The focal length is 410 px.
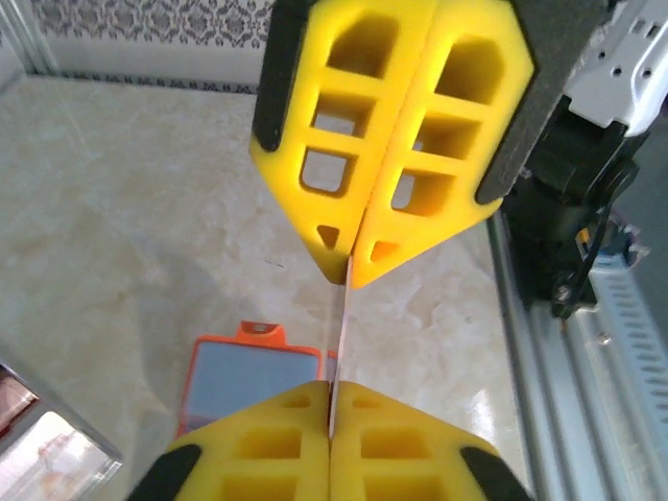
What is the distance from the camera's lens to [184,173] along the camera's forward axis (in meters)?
0.507

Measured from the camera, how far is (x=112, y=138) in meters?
0.553

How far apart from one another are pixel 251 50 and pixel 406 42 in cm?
67.5

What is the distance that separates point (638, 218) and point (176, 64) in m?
0.713

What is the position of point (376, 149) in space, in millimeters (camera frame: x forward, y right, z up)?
(78, 9, 20)

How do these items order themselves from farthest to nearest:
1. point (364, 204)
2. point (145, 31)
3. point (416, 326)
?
1. point (145, 31)
2. point (416, 326)
3. point (364, 204)

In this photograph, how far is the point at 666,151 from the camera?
0.548 metres

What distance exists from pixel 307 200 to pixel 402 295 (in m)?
0.325

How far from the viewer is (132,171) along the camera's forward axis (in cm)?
50.9

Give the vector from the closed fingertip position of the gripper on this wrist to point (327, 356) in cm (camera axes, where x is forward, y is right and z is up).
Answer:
(25.6, -0.1, -5.3)

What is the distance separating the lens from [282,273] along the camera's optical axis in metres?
0.410

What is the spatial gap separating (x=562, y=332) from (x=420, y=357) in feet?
0.449

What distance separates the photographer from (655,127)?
58.0 centimetres

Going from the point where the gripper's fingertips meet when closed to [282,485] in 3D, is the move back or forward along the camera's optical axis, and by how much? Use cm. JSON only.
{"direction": "back", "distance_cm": 3.5}

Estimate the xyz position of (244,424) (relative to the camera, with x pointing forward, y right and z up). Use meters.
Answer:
(0.071, -0.014, -0.030)

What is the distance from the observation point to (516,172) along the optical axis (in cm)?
7.9

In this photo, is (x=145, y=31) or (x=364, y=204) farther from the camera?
(x=145, y=31)

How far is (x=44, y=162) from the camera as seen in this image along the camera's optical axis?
518 millimetres

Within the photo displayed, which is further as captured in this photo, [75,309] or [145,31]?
[145,31]

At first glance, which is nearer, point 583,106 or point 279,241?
point 583,106

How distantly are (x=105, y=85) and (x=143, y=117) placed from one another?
0.127 meters

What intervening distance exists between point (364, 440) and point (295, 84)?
63 mm

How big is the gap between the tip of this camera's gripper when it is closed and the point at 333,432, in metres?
0.026

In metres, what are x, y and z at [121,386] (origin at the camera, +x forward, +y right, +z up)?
(0.332, -0.168, -0.108)

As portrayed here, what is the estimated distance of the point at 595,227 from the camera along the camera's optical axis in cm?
40.6

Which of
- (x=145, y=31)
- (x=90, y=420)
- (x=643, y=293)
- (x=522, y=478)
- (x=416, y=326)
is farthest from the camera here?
(x=145, y=31)

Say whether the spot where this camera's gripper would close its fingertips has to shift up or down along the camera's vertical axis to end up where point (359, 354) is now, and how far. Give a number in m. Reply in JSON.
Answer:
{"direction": "down", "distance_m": 0.053}
